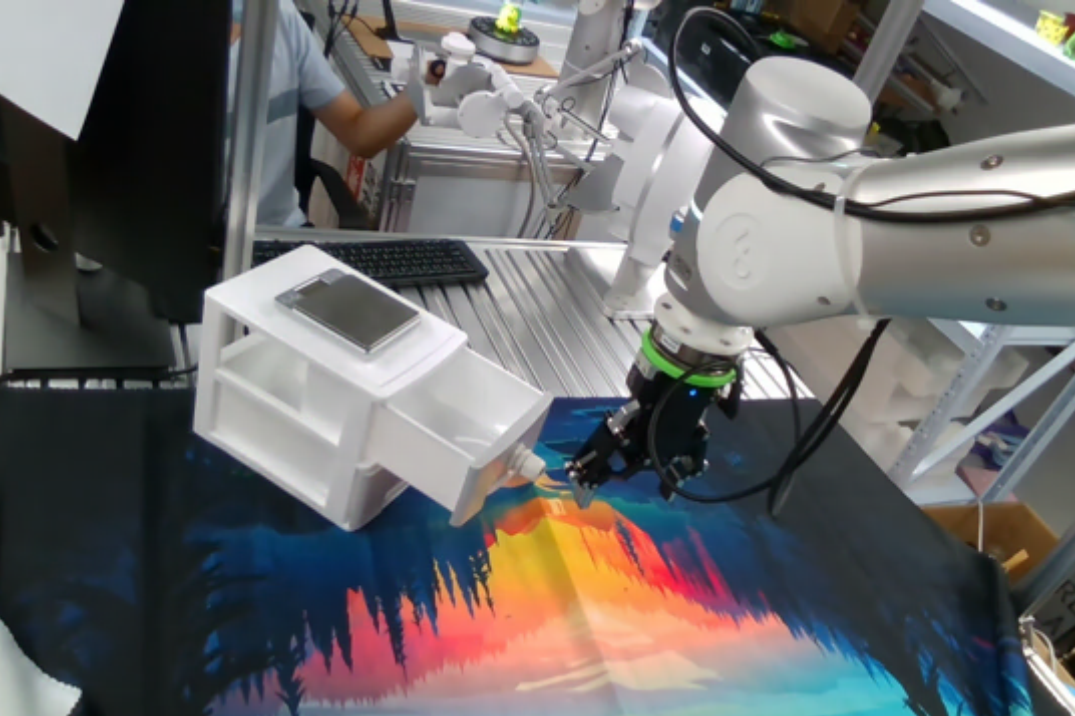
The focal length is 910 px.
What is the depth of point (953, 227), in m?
0.452
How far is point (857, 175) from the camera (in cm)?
50.7
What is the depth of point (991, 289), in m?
0.449
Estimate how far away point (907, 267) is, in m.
0.477
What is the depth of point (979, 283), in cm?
45.2
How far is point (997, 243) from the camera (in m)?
0.436
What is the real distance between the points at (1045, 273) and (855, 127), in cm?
23.1
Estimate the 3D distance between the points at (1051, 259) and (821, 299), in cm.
13.0
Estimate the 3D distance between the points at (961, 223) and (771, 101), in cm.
23.4
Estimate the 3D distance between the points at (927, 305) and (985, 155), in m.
0.081
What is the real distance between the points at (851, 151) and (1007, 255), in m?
0.187
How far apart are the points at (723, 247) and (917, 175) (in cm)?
12.6
